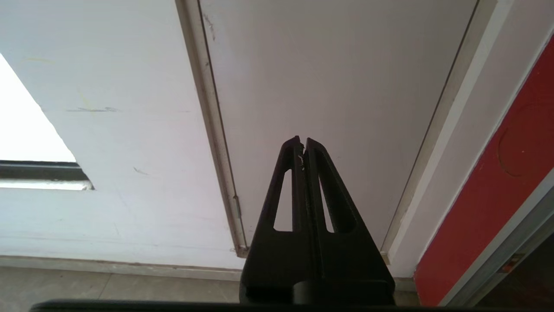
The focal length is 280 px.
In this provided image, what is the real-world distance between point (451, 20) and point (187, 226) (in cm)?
89.6

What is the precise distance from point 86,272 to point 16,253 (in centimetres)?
30.1

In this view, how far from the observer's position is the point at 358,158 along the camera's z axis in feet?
2.421

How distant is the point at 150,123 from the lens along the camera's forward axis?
67.2 centimetres

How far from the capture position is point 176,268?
112.1 cm

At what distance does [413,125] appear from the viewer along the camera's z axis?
2.171 feet

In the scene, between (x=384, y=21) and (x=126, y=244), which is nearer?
(x=384, y=21)

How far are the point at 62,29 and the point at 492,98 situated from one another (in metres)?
0.864

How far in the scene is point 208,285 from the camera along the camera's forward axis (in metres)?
1.135

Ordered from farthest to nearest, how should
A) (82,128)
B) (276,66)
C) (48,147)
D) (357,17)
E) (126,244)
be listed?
(126,244) > (48,147) > (82,128) > (276,66) > (357,17)

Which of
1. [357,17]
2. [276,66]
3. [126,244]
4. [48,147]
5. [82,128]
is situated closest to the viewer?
[357,17]

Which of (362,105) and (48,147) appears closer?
(362,105)

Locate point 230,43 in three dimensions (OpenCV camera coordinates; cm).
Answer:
(-9.6, -23.2, 57.1)

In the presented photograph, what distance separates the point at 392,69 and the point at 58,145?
947 mm

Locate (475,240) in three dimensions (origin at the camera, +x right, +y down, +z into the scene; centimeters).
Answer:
(47.0, 19.5, 65.8)

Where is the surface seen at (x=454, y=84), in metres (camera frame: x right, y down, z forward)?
(0.373, -0.156, 0.589)

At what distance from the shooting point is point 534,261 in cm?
61.5

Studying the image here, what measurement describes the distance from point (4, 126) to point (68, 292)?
2.305 ft

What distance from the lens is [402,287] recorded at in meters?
1.080

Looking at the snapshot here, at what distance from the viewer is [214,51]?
584 mm

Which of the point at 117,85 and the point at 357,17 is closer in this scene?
the point at 357,17

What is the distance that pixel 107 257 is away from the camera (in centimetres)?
112.0

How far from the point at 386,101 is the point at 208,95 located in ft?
1.332
